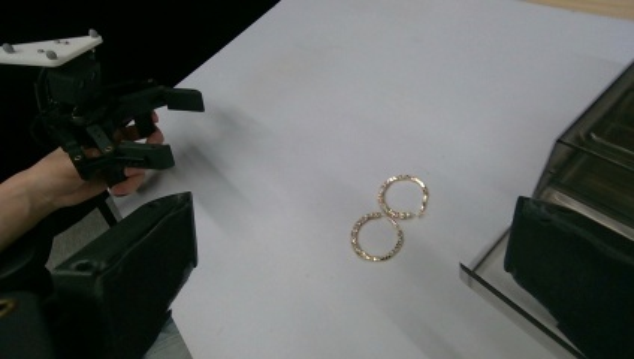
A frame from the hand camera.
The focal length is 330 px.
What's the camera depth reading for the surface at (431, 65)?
roughly 36.2 centimetres
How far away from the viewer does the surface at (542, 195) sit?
roughly 20.4 centimetres
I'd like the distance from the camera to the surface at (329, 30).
roughly 46.6 centimetres
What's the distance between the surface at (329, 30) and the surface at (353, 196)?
roughly 28.0 centimetres
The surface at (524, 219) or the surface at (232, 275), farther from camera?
the surface at (232, 275)
